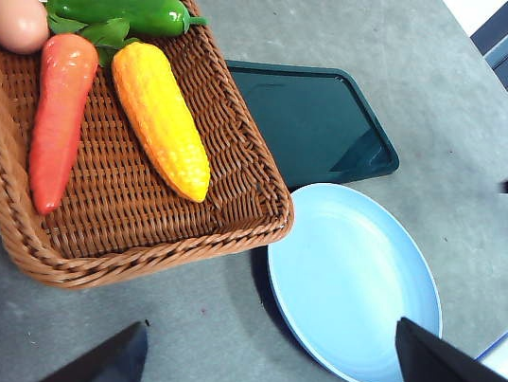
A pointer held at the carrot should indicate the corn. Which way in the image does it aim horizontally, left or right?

Right.

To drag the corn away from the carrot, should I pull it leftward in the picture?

No.

